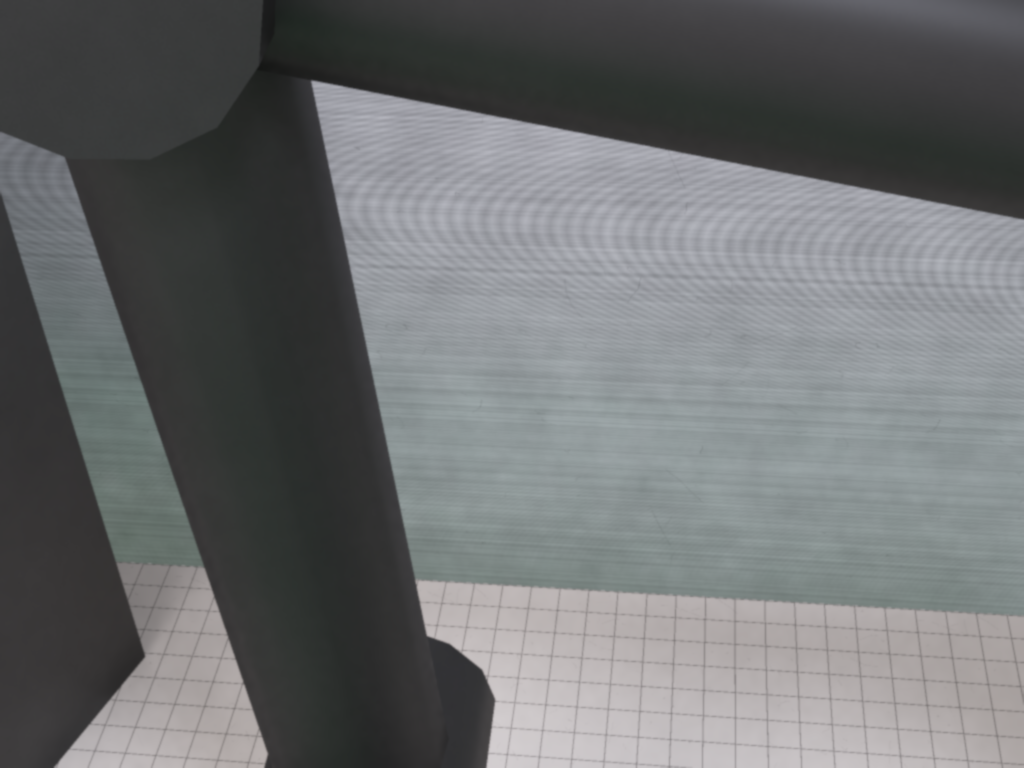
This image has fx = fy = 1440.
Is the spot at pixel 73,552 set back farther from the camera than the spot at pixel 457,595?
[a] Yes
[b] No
b
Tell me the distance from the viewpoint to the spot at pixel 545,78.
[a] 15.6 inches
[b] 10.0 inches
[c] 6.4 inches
a
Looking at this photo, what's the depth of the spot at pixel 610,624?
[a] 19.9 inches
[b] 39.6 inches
b
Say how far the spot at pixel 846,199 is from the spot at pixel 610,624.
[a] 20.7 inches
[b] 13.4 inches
b
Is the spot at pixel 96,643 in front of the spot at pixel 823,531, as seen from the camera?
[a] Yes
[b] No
a
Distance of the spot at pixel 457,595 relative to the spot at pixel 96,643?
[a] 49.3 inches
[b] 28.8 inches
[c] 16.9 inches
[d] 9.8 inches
d
